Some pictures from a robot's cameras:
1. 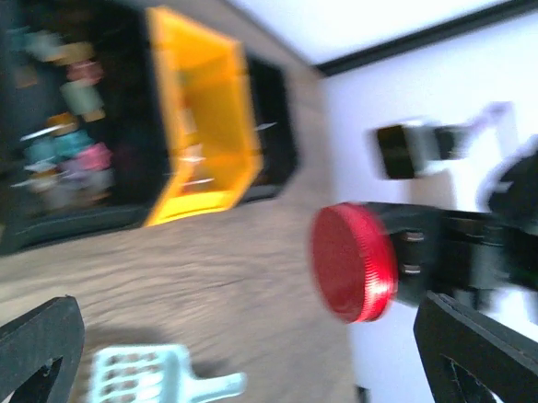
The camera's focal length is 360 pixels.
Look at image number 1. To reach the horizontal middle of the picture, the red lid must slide left.
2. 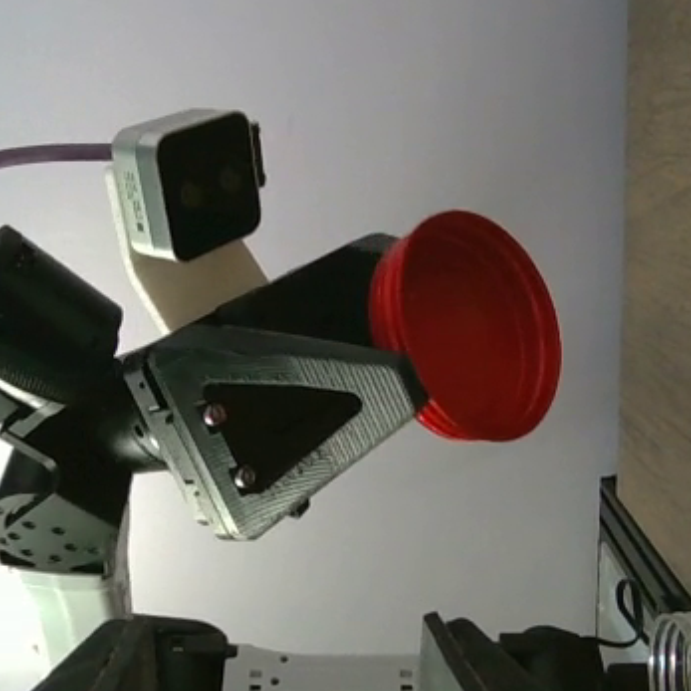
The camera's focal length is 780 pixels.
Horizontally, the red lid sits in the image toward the right.
